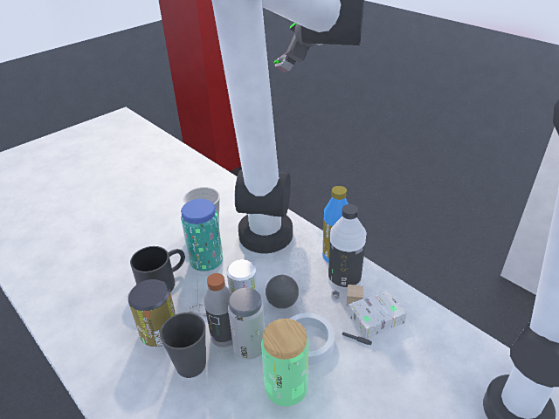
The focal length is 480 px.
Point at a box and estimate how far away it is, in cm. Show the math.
Location: (376, 313)
Edges: (354, 322), (398, 304)
Span in pixels = √((398 - 354)² + (322 - 304)²) = 48 px
True span ≈ 9.4 cm
Distance from the camera = focal length × true span / span in pixels = 480 × 9.4 / 48 = 94.0 cm
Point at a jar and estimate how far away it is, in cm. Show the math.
Location: (246, 322)
Edges: (231, 324), (264, 322)
Span in pixels = √((264 - 231)² + (324 - 322)²) = 33 px
True span ≈ 5.6 cm
Distance from the camera = focal length × true span / span in pixels = 480 × 5.6 / 33 = 81.5 cm
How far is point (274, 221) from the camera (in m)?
1.070
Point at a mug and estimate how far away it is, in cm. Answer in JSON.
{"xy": [155, 261], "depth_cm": 102.5}
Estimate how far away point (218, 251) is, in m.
1.033
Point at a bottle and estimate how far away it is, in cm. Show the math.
Location: (218, 310)
Edges: (205, 310), (227, 310)
Span in pixels = 227 - 205 = 22 px
True span ≈ 3.8 cm
Distance from the camera = focal length × true span / span in pixels = 480 × 3.8 / 22 = 82.9 cm
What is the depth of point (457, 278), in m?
2.206
